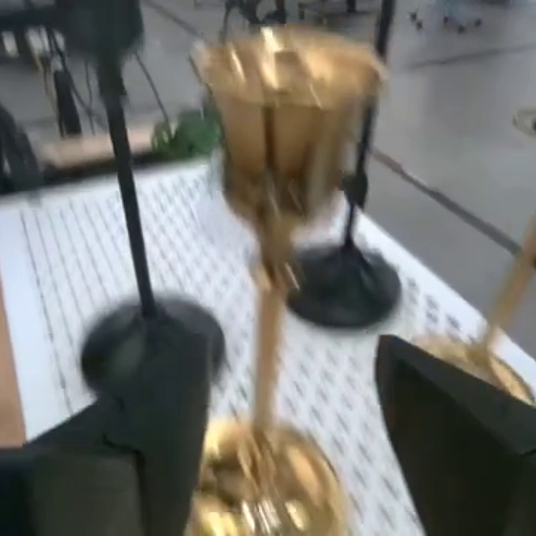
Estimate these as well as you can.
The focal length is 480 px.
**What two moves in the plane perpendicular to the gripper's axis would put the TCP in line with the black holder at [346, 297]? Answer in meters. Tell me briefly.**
Move 0.040 m right and 0.046 m down.

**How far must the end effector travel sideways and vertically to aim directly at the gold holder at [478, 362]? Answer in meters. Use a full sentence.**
The end effector points straight at the gold holder at [478, 362] after shifting 0.088 m right and 0.053 m down.

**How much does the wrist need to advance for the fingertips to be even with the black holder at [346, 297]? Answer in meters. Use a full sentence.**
Along the tool axis, the black holder at [346, 297] sits beyond the tool tip by 0.139 m.

